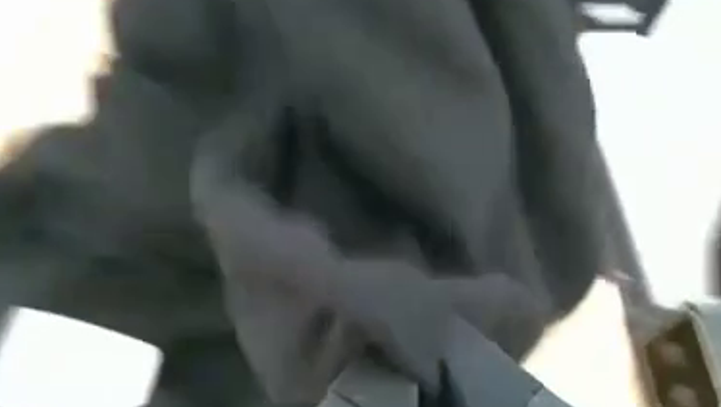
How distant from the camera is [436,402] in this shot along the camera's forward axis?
0.082m

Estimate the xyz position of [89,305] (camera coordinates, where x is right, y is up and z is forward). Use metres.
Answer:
(-0.101, -0.038, 0.232)

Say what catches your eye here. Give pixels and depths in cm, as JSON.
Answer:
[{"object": "black cloth", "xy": [388, 326], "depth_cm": 9.2}]

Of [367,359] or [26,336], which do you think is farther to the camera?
[26,336]

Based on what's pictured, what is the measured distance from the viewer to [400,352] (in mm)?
85

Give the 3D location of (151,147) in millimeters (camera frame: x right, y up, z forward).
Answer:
(-75, 20, 224)

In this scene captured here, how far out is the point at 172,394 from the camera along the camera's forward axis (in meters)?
0.223

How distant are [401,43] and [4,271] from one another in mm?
174

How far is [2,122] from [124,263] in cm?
13.6

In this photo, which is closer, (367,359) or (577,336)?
(367,359)

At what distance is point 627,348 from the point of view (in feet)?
0.880

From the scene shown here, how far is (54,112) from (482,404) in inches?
11.97

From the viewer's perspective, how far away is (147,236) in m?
0.224

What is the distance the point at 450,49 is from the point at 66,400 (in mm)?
178

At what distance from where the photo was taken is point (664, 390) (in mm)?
237

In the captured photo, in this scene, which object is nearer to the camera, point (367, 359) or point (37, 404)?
point (367, 359)

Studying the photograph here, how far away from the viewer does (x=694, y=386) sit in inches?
8.70

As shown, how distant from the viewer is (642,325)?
254mm
